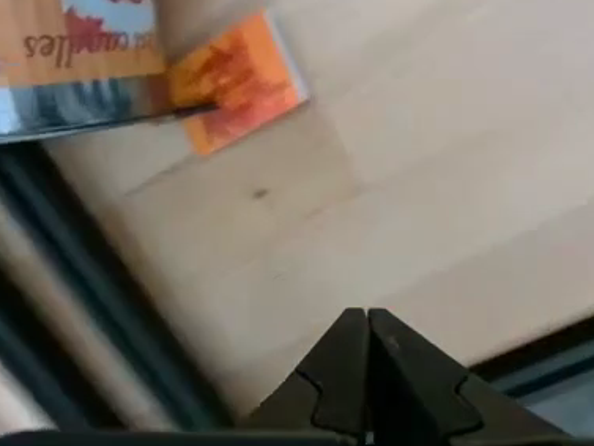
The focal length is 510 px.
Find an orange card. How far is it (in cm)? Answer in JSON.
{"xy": [238, 71], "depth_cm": 19.5}
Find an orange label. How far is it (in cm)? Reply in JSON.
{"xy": [63, 13], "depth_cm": 14.0}
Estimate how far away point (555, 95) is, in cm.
18.8
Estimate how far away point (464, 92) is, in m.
0.191
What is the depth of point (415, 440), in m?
0.069
